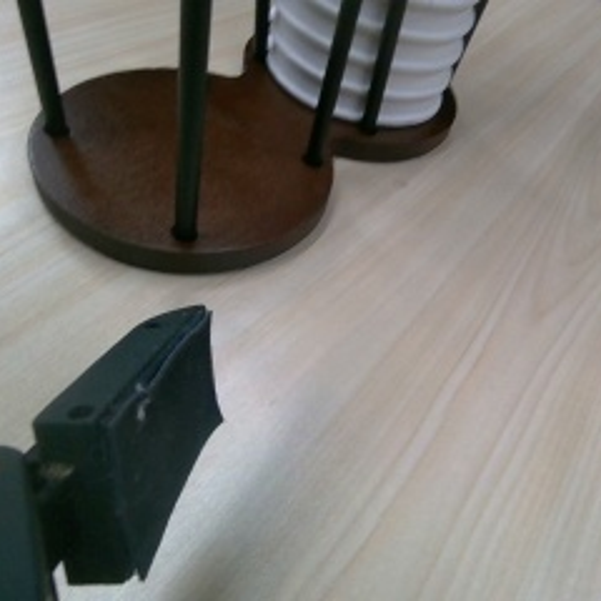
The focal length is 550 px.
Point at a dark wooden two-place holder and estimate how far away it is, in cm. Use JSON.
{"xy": [184, 156], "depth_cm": 14.7}
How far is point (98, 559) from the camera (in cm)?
6.8
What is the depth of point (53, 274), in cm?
16.8
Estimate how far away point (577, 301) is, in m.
0.23
